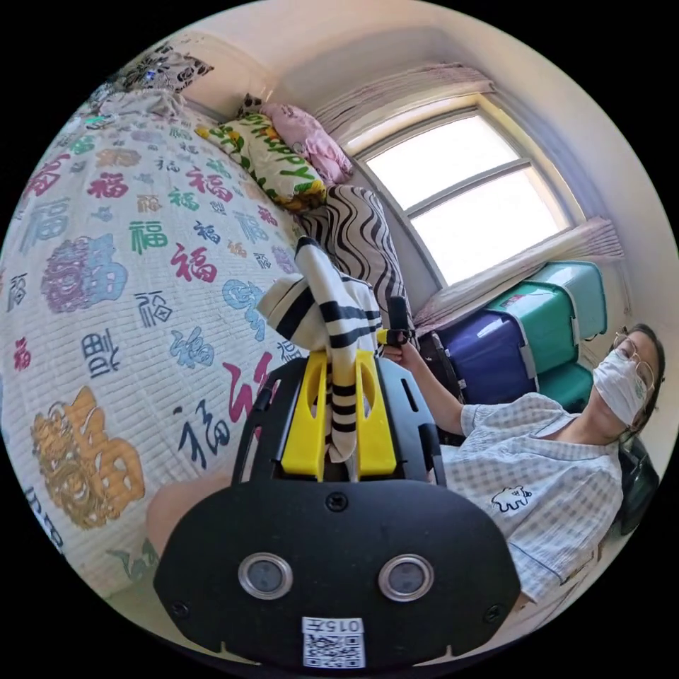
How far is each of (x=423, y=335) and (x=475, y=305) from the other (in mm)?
410

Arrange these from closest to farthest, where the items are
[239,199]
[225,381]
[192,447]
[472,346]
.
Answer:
[192,447] → [225,381] → [239,199] → [472,346]

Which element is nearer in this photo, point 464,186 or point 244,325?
point 244,325

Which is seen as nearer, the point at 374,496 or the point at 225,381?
the point at 374,496

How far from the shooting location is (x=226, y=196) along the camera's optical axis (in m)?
0.594

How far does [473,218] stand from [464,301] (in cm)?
90.2

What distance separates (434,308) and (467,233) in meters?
0.854

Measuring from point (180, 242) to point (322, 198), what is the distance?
1.124m

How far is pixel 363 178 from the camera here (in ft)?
4.215

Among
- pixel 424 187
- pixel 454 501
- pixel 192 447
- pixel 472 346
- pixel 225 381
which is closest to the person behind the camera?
pixel 454 501

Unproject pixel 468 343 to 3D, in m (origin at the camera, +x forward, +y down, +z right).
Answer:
(0.868, -0.015, 0.626)

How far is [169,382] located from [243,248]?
51.3 cm

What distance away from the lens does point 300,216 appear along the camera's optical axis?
47.34 inches

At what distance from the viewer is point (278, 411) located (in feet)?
0.260

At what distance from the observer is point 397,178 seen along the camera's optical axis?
140.8cm

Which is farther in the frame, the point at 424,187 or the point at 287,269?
the point at 424,187

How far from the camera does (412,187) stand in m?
1.392

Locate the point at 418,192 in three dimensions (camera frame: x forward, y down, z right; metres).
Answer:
(1.392, -1.380, 0.686)

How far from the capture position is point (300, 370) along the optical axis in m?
0.102

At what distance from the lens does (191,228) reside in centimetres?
40.7

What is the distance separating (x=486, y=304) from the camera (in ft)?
3.482

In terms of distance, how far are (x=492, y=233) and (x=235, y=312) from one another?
2.000m

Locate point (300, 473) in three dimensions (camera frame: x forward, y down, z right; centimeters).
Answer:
(6.1, 4.5, -1.5)
